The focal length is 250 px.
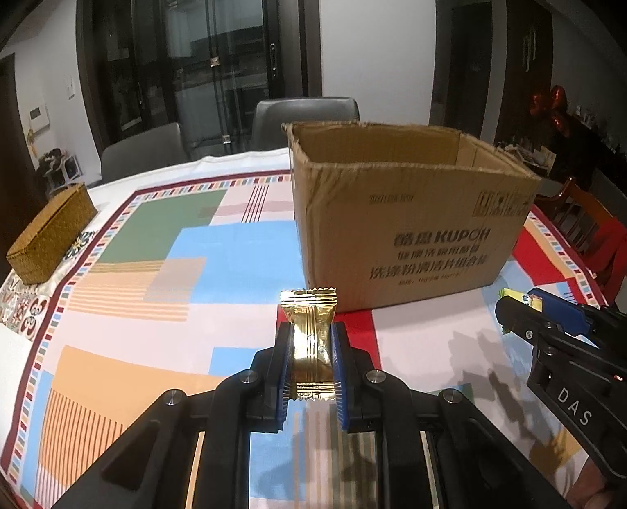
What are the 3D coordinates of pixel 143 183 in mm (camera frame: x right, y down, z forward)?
(-464, -202, 558)

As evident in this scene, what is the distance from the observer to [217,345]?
0.729 ft

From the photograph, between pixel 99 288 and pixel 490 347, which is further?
pixel 99 288

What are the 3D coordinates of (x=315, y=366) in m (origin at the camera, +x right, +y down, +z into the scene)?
(0.001, 0.052, 0.110)

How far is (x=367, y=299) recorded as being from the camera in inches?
9.18

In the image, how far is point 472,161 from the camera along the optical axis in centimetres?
26.3

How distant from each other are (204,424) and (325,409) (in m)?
0.15

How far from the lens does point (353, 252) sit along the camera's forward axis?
0.621 feet

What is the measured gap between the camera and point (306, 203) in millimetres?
161

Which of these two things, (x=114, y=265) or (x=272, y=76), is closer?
(x=114, y=265)

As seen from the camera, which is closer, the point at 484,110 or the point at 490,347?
the point at 490,347

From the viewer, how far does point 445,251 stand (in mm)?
202

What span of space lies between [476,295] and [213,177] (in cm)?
54.3

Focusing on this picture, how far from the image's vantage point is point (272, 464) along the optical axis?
142mm

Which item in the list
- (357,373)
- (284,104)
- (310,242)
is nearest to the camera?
(357,373)

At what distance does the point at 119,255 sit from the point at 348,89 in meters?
1.24

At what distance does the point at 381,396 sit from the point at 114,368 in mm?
282

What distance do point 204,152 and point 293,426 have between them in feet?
5.43

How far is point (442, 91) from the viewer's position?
2557mm

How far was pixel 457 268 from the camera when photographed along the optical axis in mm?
222

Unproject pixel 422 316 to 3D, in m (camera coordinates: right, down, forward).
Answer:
(0.113, 0.064, 0.240)

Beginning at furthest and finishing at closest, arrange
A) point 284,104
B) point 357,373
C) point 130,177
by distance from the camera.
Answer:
point 284,104
point 130,177
point 357,373

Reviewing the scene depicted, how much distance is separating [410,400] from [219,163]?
0.65 metres
